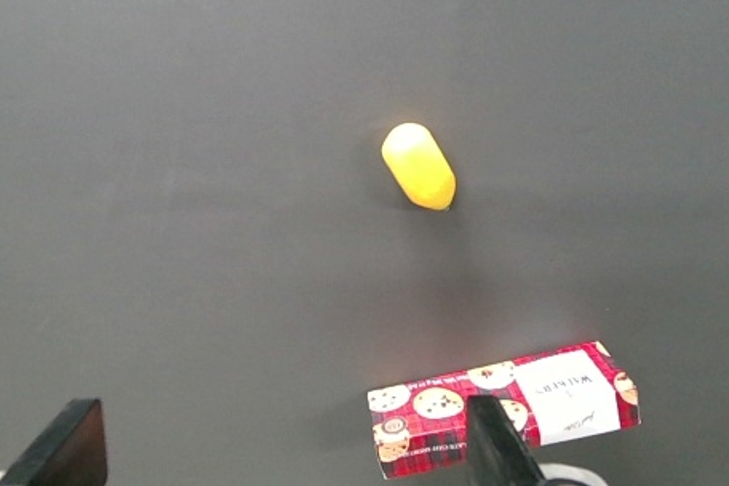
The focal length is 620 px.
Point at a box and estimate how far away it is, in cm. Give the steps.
Location: (561, 395)
Opposite edges: (372, 436), (630, 380)
Size in the image = sqrt((630 - 372)**2 + (436 - 380)**2) = 264 px
Real size ~ 24.5 cm
Depth = focal length * real size / size in the image = 620 * 24.5 / 264 = 57.5 cm
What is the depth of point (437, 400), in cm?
59.5
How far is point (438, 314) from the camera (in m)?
0.614
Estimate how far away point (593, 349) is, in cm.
61.3
